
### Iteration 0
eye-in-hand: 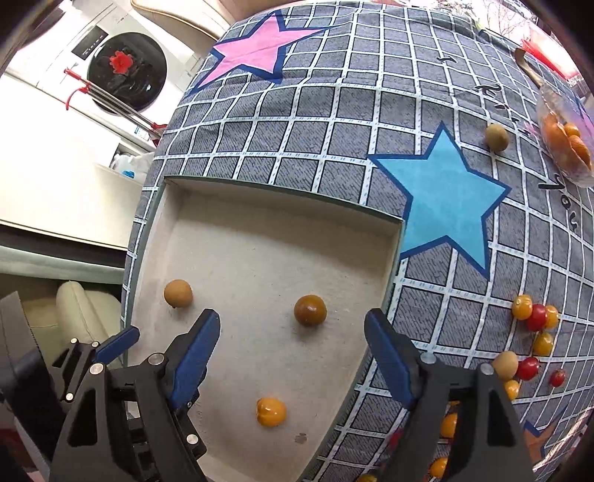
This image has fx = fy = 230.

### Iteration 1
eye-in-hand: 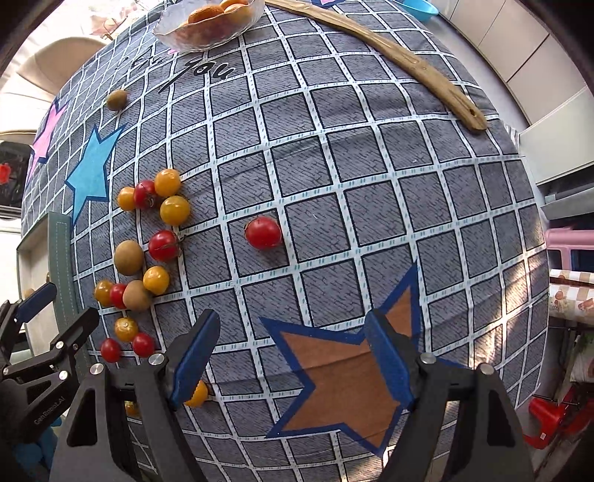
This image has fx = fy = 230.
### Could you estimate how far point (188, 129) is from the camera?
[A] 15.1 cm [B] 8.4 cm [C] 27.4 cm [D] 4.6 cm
[A] 15.1 cm

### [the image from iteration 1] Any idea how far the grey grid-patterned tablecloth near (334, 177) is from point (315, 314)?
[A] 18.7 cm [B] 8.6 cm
[B] 8.6 cm

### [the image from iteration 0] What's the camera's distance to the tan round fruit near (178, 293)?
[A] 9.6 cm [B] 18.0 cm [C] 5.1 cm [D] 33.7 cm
[B] 18.0 cm

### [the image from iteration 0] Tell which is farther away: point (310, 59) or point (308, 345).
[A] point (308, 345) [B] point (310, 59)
[B] point (310, 59)

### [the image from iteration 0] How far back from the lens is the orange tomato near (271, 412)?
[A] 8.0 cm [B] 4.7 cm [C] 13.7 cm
[C] 13.7 cm

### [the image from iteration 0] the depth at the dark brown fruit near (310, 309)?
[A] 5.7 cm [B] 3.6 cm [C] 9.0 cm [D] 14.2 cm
[D] 14.2 cm

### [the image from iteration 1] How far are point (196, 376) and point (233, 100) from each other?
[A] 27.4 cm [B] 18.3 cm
[B] 18.3 cm

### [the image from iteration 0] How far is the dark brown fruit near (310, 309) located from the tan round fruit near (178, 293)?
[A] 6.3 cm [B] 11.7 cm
[B] 11.7 cm

